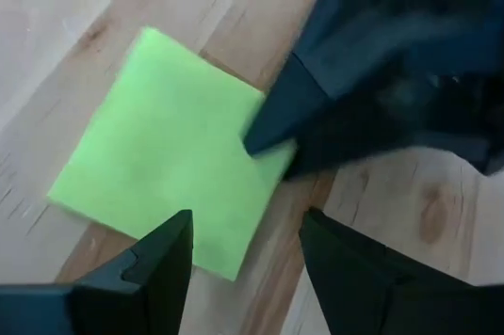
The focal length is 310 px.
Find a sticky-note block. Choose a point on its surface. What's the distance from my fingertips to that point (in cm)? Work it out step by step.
Where the fingertips would meet: at (252, 225), depth ≈ 11.0 cm
Sticky-note block: at (171, 161), depth ≈ 12.3 cm
Ahead = object depth − fingertip depth = 12.3 − 11.0 = 1.3 cm
Right of the fingertips ≈ -3.1 cm
Down from the fingertips ≈ -2.3 cm
Distance = √(ahead² + right² + down²) = √(1.3² + (-3.1)² + (-2.3)²) = 4.1 cm
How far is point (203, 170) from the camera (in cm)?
12.6
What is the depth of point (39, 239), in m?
0.10
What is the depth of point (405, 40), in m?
0.09
